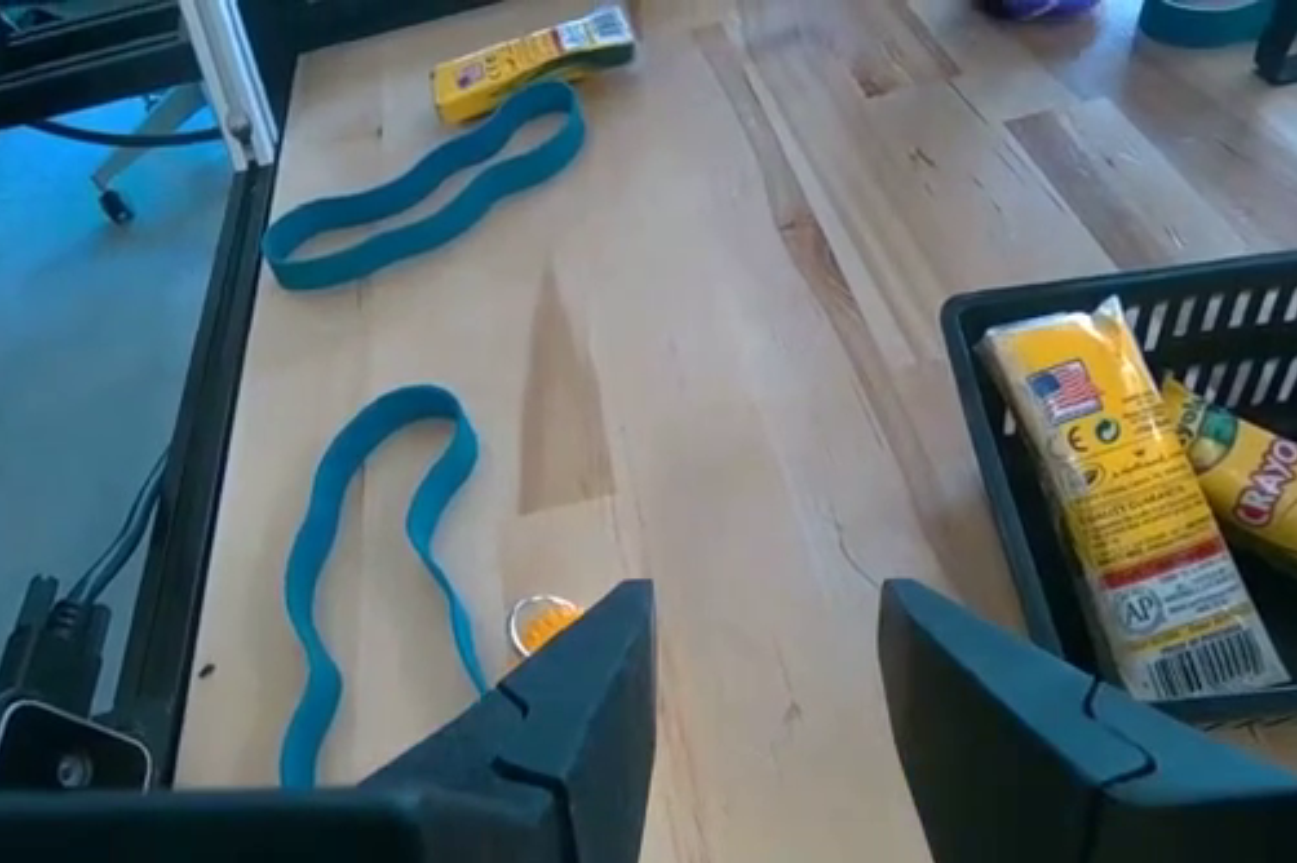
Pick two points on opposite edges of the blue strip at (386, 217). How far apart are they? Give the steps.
Real size ≈ 14.5 cm
Opposite edges: (275, 275), (580, 117)
Size in the image = √((580 − 275)² + (275 − 117)²) = 343 px
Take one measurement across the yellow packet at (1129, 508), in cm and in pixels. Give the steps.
Real size ≈ 3.1 cm
Opposite edges: (1070, 536), (1194, 479)
Size in the image = √((1194 − 1070)² + (536 − 479)²) = 136 px
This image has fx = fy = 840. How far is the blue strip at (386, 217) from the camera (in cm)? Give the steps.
Distance from the camera = focal length × real size / size in the image = 840 × 14.5 / 343 = 35.5 cm
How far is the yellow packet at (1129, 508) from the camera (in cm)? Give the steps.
Distance from the camera = focal length × real size / size in the image = 840 × 3.1 / 136 = 19.1 cm
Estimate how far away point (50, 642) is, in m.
0.212
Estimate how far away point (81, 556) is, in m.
1.324
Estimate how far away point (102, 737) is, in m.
0.204
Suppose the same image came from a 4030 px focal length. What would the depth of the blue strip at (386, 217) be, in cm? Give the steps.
Distance from the camera = focal length × real size / size in the image = 4030 × 14.5 / 343 = 170.4 cm
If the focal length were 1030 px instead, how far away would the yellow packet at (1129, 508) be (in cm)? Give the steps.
Distance from the camera = focal length × real size / size in the image = 1030 × 3.1 / 136 = 23.5 cm
